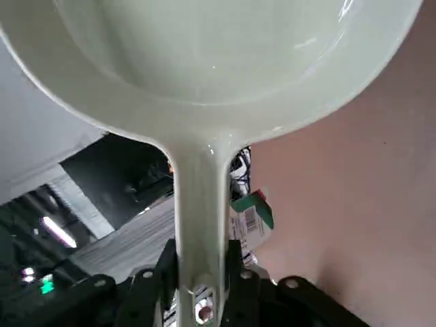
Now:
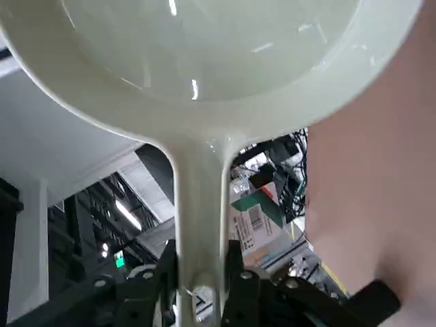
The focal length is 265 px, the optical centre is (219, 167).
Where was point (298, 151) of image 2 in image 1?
[242, 165]
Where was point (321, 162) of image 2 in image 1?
[265, 173]
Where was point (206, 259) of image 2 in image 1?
moved
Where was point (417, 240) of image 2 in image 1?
[354, 248]
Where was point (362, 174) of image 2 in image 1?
[305, 185]
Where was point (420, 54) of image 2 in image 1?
hidden
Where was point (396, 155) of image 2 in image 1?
[336, 167]
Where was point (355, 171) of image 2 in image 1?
[298, 182]
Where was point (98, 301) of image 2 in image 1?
on the gripper
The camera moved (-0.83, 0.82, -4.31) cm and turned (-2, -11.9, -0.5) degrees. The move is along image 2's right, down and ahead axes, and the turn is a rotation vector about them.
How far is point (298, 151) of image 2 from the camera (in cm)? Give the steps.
Same point in image 1: (242, 165)
Lens distortion: small
With the camera's turn undone = (242, 165) rotated by (2, 11.9, 0.5) degrees = (299, 156)
Disparity in y = 156 - 151 = 5 px, too small to triangulate
Estimated depth ≈ 83.9 cm
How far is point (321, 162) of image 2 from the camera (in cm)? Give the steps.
Same point in image 1: (265, 173)
Lens distortion: small
With the camera's turn undone = (265, 173) rotated by (2, 11.9, 0.5) degrees = (325, 164)
Disparity in x = 325 - 321 = 4 px, too small to triangulate
Estimated depth ≈ 74.0 cm
